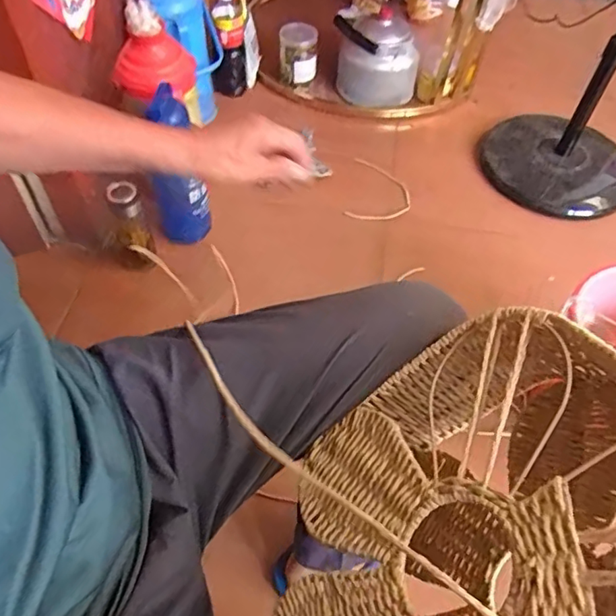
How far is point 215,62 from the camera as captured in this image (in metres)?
1.20

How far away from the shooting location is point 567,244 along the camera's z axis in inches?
44.71

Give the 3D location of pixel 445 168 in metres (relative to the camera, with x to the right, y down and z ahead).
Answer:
(0.341, -0.345, 1.337)

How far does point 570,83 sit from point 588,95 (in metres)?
0.43

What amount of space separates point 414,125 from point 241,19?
0.49 metres

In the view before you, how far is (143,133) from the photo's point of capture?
0.51m

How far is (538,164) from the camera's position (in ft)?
4.13

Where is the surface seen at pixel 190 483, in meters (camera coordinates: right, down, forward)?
(-0.099, 0.147, 0.454)

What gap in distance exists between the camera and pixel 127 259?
41.40 inches

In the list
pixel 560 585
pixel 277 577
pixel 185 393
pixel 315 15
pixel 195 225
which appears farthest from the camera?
pixel 315 15

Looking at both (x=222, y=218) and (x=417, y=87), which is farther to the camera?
(x=417, y=87)

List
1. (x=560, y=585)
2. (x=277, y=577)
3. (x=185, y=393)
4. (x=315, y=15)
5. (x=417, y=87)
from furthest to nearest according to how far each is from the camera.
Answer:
(x=315, y=15)
(x=417, y=87)
(x=277, y=577)
(x=185, y=393)
(x=560, y=585)

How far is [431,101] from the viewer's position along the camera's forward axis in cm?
140.1

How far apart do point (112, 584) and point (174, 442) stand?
0.11 metres

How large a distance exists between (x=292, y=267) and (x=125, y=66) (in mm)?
503

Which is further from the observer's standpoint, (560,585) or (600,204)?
(600,204)

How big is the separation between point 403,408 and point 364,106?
1.08 m

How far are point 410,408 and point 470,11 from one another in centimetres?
109.5

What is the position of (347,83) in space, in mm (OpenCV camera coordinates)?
(101, -577, 1388)

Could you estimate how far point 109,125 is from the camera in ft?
1.65

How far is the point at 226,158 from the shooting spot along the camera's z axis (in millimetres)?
542

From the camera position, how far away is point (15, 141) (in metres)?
0.48
